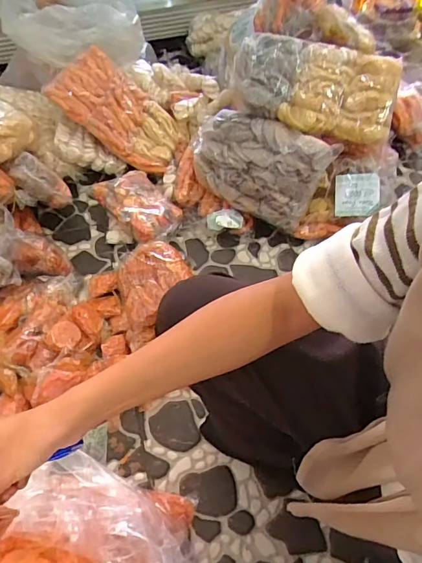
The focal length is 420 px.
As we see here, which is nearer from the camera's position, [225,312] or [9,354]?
[225,312]

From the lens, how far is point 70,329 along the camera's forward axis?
2.518 feet

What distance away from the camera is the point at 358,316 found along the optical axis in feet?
1.060

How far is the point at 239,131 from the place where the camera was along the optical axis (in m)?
0.838

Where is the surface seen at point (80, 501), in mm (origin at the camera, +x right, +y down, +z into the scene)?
(-176, 297, 567)

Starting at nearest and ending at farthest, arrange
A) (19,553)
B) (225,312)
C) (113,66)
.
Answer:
1. (225,312)
2. (19,553)
3. (113,66)

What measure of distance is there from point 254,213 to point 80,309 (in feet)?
1.336

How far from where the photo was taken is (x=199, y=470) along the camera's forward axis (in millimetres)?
690

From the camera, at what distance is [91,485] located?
58.0 centimetres

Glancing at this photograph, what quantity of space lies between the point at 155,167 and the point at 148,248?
28.3 centimetres

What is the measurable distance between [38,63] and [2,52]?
293mm

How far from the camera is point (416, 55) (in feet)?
3.839

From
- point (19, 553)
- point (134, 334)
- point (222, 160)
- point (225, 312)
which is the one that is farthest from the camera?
point (222, 160)

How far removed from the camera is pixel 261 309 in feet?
1.206

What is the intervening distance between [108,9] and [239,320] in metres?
0.899

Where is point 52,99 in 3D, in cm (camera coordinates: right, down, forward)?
(-36.2, -41.7, 96.2)

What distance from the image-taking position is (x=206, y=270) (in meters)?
0.894

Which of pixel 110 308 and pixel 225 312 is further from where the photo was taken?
pixel 110 308

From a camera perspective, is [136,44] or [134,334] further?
[136,44]

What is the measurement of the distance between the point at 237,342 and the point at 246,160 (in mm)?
572

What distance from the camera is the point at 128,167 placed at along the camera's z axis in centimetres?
102.5

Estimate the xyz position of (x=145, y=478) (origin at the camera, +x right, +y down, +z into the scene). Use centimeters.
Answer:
(-10.6, 32.1, 68.6)

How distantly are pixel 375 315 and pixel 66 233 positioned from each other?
0.804 metres
